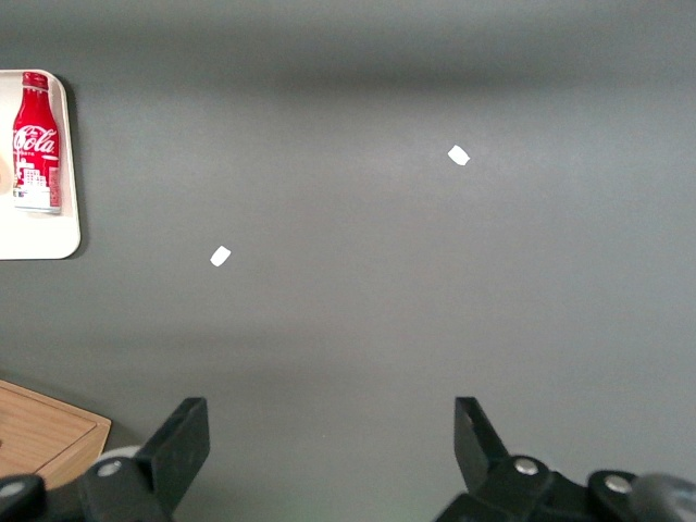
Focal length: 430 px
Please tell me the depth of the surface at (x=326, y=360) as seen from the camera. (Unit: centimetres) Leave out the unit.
61.4

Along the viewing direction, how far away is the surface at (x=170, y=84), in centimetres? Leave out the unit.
55.9

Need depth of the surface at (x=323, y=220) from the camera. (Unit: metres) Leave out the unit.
0.585

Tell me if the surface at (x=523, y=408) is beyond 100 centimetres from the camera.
no

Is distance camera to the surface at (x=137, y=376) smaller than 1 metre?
yes

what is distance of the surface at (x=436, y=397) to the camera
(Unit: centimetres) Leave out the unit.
62.7

